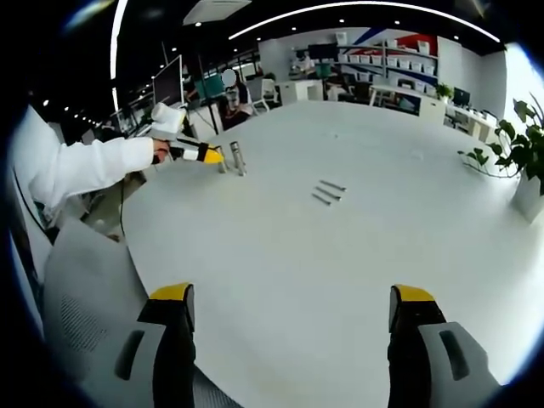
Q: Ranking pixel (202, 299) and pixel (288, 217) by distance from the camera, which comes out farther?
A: Pixel (288, 217).
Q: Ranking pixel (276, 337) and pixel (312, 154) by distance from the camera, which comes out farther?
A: Pixel (312, 154).
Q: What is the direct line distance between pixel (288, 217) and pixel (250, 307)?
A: 0.146 metres.
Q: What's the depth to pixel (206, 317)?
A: 0.172 metres.
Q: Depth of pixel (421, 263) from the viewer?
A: 0.176 metres.
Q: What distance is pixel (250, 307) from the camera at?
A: 0.180 metres.
